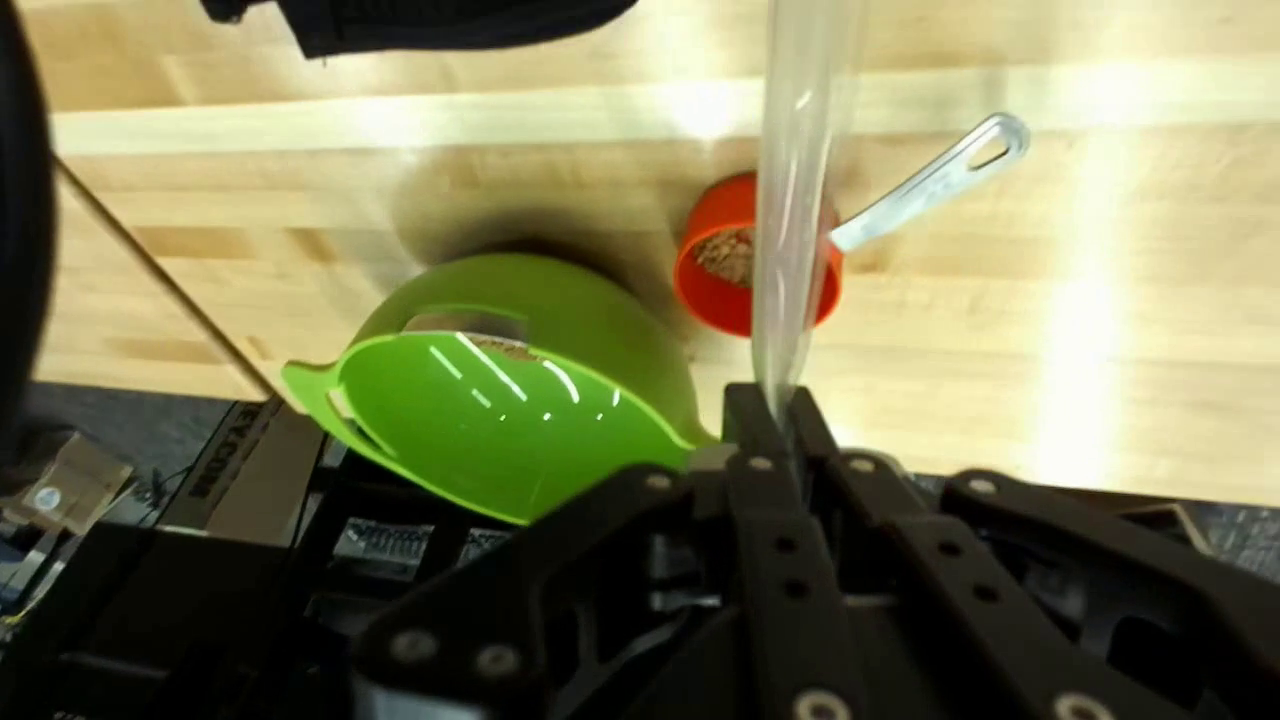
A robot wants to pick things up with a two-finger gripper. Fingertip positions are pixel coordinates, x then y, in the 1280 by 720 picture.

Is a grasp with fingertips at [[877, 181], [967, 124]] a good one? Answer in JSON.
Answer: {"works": false, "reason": "too_narrow"}

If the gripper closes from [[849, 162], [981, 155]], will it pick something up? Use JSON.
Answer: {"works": false, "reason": "finger_hits_object"}

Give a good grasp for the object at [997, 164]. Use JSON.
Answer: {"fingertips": [[858, 121], [989, 182]]}

